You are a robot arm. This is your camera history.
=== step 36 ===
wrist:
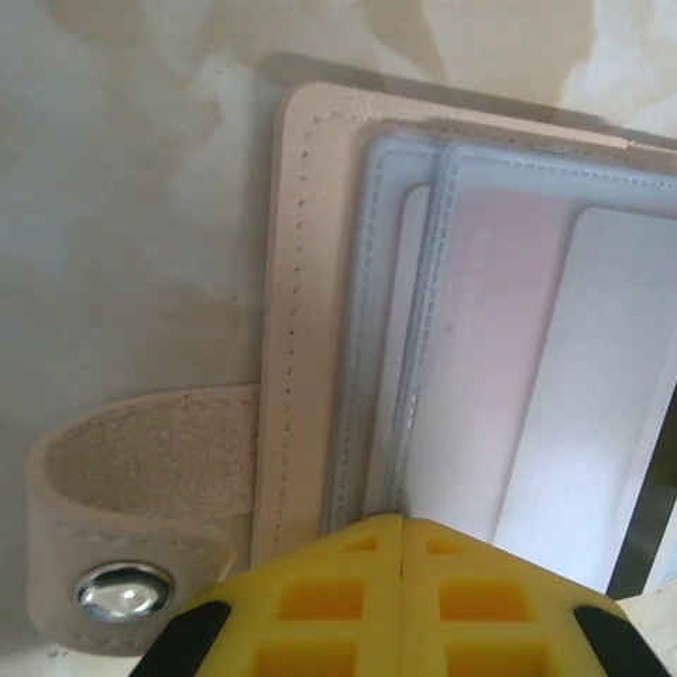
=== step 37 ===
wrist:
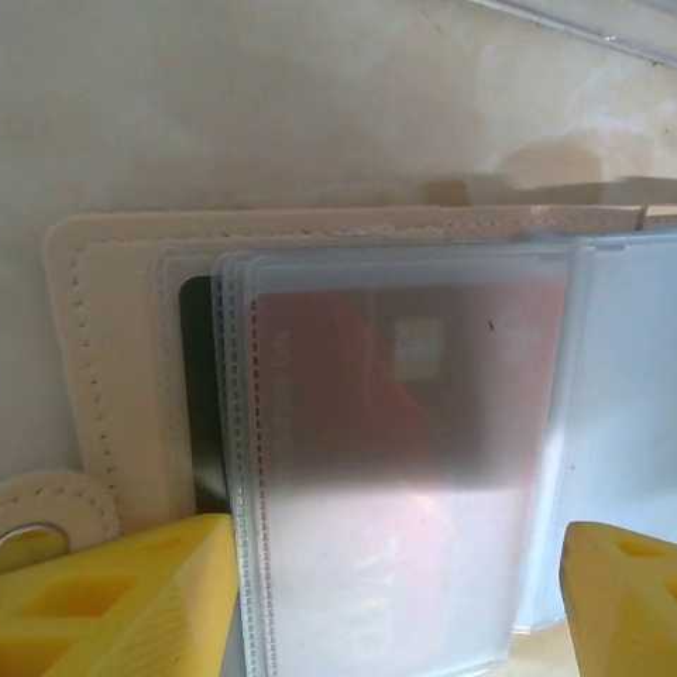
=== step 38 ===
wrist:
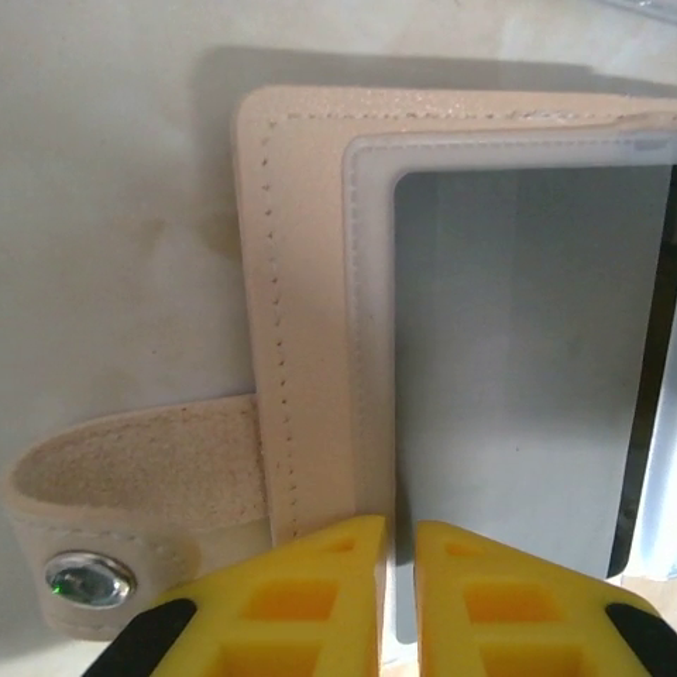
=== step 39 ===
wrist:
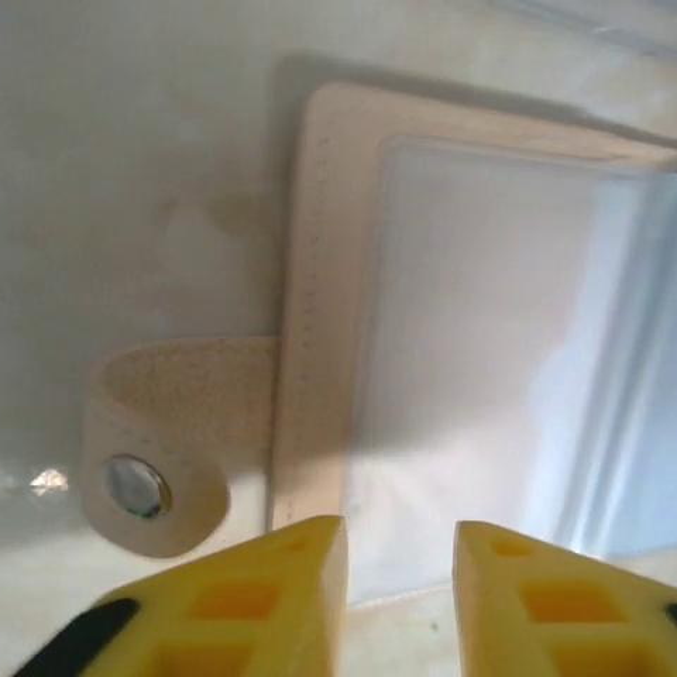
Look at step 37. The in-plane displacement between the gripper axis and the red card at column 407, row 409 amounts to 0.1 centimeters right and 1.9 centimeters up.
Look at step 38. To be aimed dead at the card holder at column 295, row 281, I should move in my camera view up.
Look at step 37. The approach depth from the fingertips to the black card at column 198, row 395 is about 0.6 centimeters.
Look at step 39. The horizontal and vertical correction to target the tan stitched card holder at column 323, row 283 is 1.3 centimeters left and 4.0 centimeters up.
